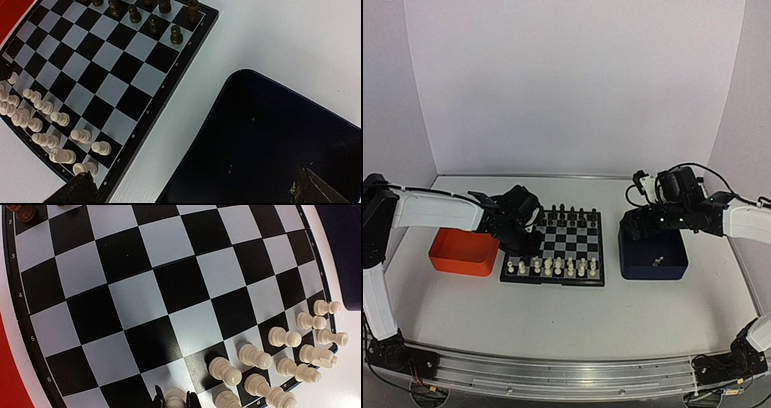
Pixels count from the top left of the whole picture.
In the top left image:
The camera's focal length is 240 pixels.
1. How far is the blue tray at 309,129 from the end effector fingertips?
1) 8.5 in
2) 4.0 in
1
